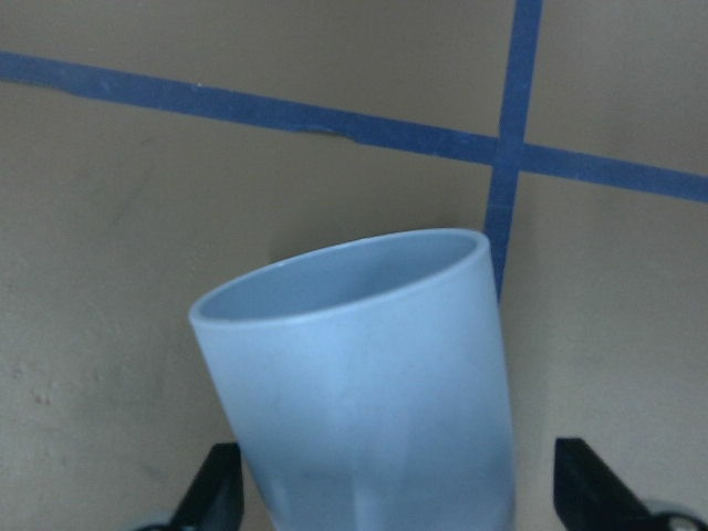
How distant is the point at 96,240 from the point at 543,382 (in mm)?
163

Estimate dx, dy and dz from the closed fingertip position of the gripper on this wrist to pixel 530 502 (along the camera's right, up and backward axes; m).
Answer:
(0.053, -0.030, -0.031)

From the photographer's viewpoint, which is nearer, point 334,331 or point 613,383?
point 334,331

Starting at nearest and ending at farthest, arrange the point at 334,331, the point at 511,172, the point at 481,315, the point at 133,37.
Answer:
the point at 334,331
the point at 481,315
the point at 133,37
the point at 511,172

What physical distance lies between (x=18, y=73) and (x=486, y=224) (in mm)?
160

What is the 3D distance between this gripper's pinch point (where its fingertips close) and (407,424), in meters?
0.05

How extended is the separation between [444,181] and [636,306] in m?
0.09

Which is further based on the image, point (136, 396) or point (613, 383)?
point (613, 383)

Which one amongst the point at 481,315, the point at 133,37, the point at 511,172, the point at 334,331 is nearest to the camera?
the point at 334,331

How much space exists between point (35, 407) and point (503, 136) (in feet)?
0.60

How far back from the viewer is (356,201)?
17.6 centimetres

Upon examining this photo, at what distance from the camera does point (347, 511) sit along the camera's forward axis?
11.8 centimetres

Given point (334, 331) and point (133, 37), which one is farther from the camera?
point (133, 37)

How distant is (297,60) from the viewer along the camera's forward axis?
17.1 cm

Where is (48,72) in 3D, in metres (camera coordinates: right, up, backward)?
(-0.096, 0.061, -0.160)

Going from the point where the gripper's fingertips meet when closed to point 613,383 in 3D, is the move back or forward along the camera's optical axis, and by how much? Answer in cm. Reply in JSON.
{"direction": "forward", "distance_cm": 3.3}

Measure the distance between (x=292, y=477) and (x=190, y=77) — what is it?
0.13m

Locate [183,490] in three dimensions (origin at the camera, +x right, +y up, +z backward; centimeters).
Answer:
(-5.8, -7.6, -17.3)

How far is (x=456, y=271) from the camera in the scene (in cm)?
12.0

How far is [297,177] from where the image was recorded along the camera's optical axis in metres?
0.17

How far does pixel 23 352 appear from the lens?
16.4cm

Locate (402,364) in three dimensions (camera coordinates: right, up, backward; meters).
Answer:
(0.010, -0.021, -0.110)

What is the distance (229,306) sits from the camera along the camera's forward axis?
162 millimetres

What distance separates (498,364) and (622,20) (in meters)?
0.14

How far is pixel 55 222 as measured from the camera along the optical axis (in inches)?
6.42

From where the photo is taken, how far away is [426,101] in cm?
17.8

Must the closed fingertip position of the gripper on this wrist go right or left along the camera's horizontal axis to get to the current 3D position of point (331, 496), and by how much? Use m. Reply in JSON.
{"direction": "left", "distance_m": 0.018}
